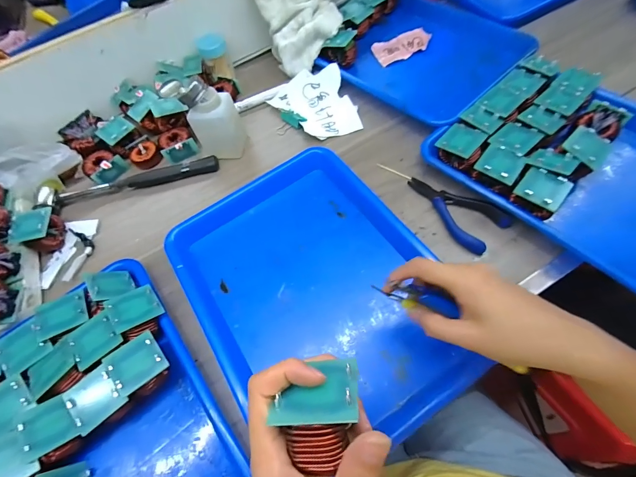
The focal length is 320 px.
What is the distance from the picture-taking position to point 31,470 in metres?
0.28

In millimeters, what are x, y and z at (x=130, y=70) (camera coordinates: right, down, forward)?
(-310, -277, 524)

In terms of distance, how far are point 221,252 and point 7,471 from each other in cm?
26.9

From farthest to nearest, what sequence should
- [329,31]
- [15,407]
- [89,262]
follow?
[329,31], [89,262], [15,407]

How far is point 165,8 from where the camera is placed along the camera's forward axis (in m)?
0.48

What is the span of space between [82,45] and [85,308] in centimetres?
39.8

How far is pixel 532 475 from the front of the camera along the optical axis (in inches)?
14.55

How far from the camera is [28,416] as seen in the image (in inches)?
11.52

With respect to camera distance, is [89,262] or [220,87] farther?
[220,87]

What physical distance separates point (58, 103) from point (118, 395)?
18.53 inches

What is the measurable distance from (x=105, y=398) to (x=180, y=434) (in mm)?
81

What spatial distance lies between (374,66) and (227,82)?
258 millimetres

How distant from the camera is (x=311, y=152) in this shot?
0.43 m

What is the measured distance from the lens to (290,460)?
163mm

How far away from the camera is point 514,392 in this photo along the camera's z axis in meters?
0.55

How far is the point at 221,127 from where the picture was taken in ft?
1.46

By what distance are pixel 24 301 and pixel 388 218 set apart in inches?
17.76

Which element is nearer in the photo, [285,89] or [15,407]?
[15,407]

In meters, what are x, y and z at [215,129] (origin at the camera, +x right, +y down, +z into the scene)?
(-0.143, -0.154, 0.447)

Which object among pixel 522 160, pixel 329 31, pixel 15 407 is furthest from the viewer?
pixel 329 31

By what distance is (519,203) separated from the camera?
0.37 meters

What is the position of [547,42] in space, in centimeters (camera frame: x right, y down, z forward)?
(44.3, -37.9, 61.5)

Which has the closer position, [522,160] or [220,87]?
[522,160]
